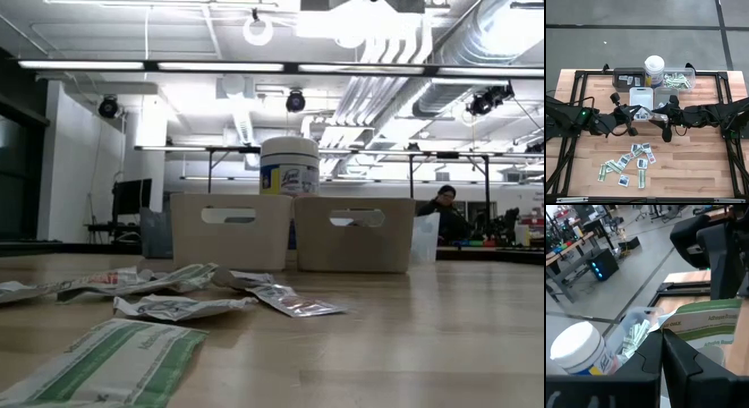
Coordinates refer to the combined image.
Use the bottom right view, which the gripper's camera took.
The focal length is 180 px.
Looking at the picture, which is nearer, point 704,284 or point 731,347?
point 731,347

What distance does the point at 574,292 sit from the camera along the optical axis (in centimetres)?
371.9

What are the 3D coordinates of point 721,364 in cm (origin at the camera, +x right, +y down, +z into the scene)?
(15.4, 12.1, 37.7)

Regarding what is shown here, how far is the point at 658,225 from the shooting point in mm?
5195

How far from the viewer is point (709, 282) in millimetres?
686

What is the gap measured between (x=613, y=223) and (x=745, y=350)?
4951mm

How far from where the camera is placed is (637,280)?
3039 millimetres

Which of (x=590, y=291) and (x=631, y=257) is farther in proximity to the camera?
(x=631, y=257)

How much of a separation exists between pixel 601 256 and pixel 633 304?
1500 millimetres

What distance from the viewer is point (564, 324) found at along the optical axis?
282.6 cm

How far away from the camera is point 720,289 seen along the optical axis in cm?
13.2

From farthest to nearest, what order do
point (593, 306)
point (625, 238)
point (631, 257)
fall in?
point (625, 238) > point (631, 257) > point (593, 306)

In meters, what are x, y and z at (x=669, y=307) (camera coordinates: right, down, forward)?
(0.082, 0.003, 0.696)

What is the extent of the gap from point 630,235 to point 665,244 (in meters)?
1.747

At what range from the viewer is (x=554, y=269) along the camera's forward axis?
330.7 centimetres

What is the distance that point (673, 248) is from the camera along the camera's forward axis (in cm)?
344.9

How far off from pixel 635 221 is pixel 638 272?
3.467 m
